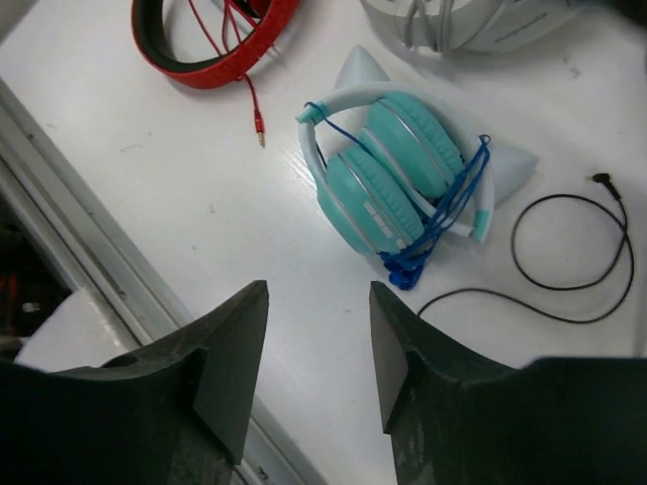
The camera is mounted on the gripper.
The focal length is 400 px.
Moving your eyes upward from the bottom of the picture, which do you hit first: the earcup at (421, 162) or the red-and-black headphones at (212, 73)? the earcup
A pointer held at the red-and-black headphones should indicate the earcup. Which way in the image does it aim horizontally, right or left? right
Which way should I slide the crop box to centre the earcup, left or right? right
From which side should air be blown at the red-and-black headphones to move it away from the photo's middle, right or left? right
A graduated filter darkens the photo progressively toward its top edge. Which of the red-and-black headphones or the earcup gets darkened more? the red-and-black headphones
